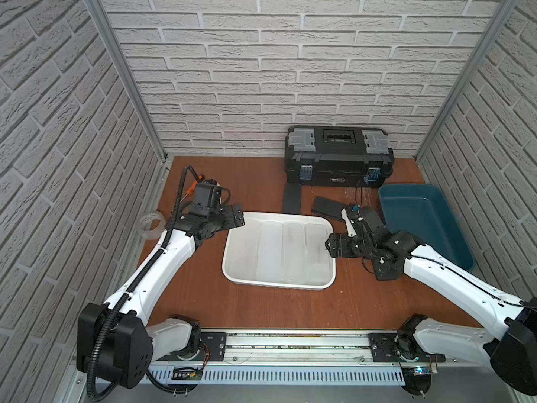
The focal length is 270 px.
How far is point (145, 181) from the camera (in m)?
1.133
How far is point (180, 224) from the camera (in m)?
0.567
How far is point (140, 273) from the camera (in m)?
0.466
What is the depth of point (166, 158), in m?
1.248
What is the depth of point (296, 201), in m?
1.068
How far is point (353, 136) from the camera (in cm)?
105.8
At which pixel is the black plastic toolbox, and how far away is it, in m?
(316, 155), 0.998 m
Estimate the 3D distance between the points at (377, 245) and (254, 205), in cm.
55.9
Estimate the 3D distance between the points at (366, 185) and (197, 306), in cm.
72.7
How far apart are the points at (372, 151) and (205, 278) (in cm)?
75.0
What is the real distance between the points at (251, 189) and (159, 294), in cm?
66.7
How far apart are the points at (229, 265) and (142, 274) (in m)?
0.428
